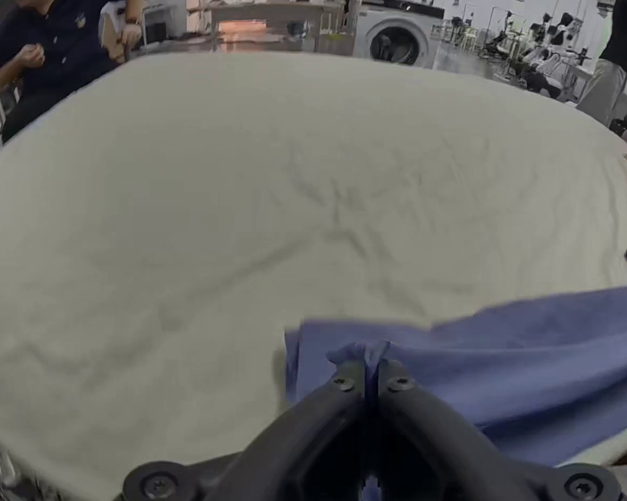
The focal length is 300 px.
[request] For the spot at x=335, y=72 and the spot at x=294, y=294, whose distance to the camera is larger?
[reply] Probably the spot at x=335, y=72.
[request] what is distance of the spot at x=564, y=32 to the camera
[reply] Maybe 262.4 cm.
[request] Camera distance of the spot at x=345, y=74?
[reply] Somewhere near 72.3 cm.
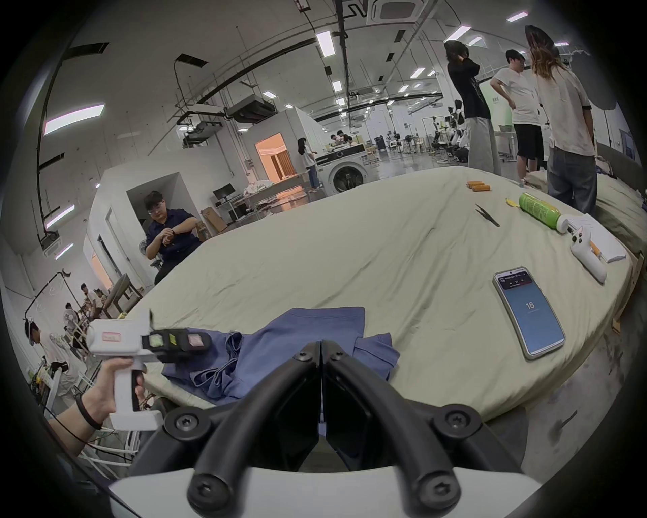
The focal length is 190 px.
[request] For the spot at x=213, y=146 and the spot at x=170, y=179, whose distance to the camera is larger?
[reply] Probably the spot at x=213, y=146.
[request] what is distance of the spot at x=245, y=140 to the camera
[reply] Maybe 603.3 cm.
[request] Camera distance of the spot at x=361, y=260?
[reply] Somewhere near 42.3 cm.
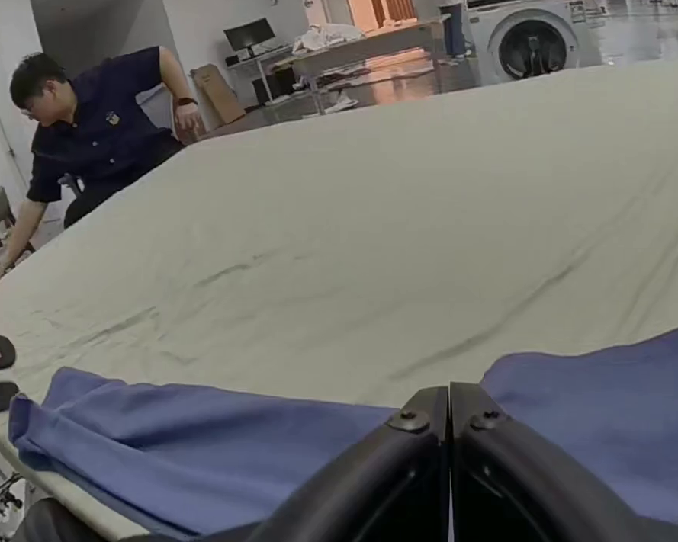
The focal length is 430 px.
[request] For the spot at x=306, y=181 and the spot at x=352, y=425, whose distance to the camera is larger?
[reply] Probably the spot at x=306, y=181.
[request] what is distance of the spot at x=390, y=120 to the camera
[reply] Maybe 98.9 cm.
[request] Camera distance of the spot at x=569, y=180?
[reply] Somewhere near 47.8 cm.
